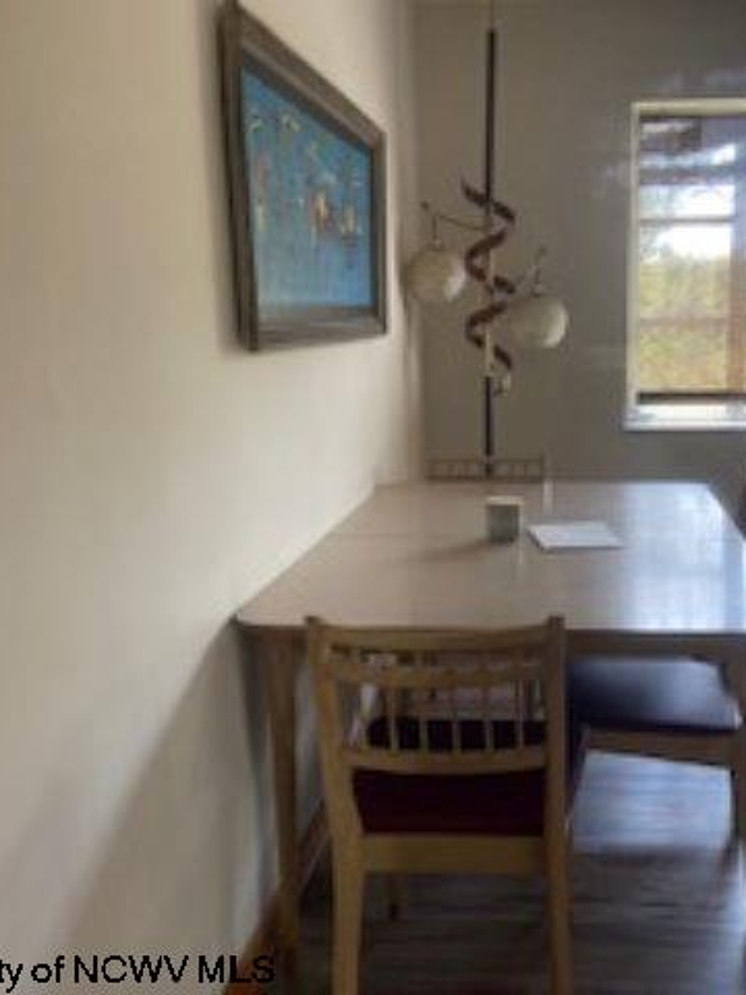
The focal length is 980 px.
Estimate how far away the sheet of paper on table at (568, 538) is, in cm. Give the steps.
Opposite edges: (529, 537), (617, 534)
Actual span ≈ 22.6 cm
Span in pixels = √((617 - 529)² + (537 - 534)²) = 88 px
Depth = focal length × actual span / span in pixels = 980 × 22.6 / 88 = 251.7 cm
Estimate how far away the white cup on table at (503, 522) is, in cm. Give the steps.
Opposite edges: (503, 495), (503, 543)
Actual span ≈ 12.3 cm
Span in pixels = 543 - 495 = 48 px
Depth = focal length × actual span / span in pixels = 980 × 12.3 / 48 = 251.1 cm
